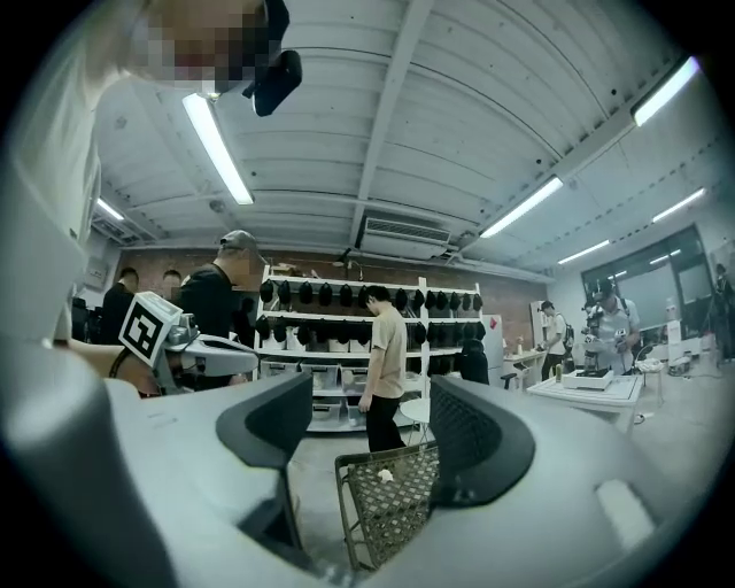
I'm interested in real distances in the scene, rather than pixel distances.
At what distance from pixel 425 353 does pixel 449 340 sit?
1.557ft

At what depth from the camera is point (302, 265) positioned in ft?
8.761

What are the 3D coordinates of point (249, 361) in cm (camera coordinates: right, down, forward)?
(-15.9, 9.0, 19.3)

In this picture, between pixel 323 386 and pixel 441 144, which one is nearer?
pixel 441 144

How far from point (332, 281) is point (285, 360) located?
3.563ft

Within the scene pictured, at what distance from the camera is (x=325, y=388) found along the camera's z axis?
5.766 ft

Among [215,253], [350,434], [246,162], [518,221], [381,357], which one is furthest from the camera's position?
[215,253]

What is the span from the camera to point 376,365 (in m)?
1.124

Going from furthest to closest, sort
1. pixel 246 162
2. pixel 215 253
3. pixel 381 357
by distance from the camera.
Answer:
pixel 215 253, pixel 246 162, pixel 381 357

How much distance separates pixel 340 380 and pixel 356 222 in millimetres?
2002

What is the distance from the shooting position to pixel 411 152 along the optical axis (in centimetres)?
135.8

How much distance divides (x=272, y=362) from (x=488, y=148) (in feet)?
10.148

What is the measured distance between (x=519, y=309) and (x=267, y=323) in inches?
184.93

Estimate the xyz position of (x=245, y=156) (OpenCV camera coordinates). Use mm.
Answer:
(-1308, -1426, 1290)

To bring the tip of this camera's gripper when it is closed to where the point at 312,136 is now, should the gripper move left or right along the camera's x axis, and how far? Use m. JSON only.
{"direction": "left", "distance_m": 0.511}

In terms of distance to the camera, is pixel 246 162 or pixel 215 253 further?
pixel 215 253

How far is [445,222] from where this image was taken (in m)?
2.364

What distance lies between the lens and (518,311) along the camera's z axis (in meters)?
3.143

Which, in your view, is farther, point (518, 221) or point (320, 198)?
point (518, 221)

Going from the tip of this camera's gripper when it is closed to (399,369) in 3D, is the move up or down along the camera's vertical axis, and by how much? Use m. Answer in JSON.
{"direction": "down", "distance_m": 0.505}

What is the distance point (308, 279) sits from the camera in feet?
6.446

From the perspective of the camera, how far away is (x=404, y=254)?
9.177ft

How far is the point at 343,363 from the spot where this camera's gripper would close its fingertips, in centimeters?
210.9

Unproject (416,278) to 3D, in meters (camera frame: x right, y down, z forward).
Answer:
(0.792, -0.253, 2.927)

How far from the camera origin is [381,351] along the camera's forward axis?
1150 millimetres

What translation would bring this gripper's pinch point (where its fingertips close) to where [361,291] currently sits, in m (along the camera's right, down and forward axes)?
(-0.101, -0.076, 1.896)

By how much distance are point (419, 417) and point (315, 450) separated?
1217 mm
